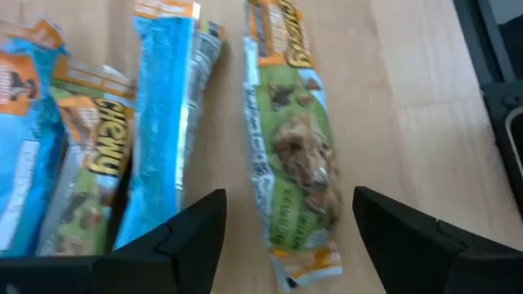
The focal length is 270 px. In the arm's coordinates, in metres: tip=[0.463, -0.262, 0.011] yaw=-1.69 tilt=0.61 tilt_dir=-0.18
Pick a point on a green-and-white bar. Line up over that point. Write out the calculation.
Green-and-white bar: pixel (296, 147)
Spot straight below the gripper: (288, 195)
Gap right in the image ~ 0.001 m
Gap up in the image ~ 0.014 m
Image right, in the arm's axes = (cos(yaw), sin(yaw)) = (cos(-1.69), sin(-1.69)) = (-0.119, -0.993)
Image up, in the arm's axes = (-sin(yaw), cos(yaw)) = (0.993, -0.119)
Move = gap right * image right + gap up * image up = 0.001 * (-0.119, -0.993) + 0.014 * (0.993, -0.119) = (0.014, -0.003) m
Target = tip + move = (0.463, -0.262) + (0.014, -0.003) = (0.477, -0.265) m
Distance to move = sqrt(0.014**2 + (-0.003)**2) = 0.014 m
Lined up to begin with (within 0.02 m)? 0.014 < 0.02, so yes
